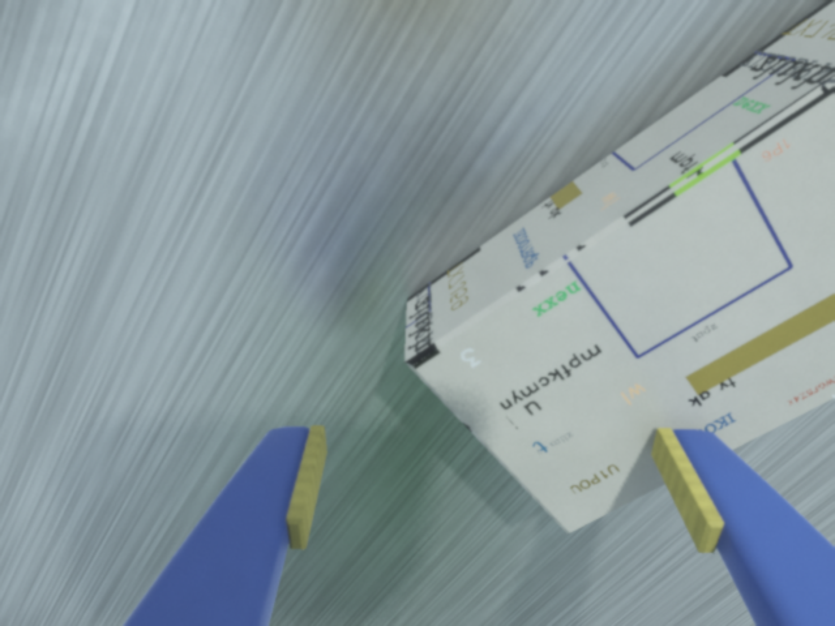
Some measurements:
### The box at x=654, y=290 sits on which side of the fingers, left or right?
Right

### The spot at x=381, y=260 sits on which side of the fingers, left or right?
Left

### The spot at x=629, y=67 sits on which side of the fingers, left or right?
Right

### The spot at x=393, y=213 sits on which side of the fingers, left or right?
Left

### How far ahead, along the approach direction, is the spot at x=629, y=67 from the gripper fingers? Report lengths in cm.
About 2.3 cm

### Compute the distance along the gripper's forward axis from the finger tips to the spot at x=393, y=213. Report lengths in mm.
About 23 mm

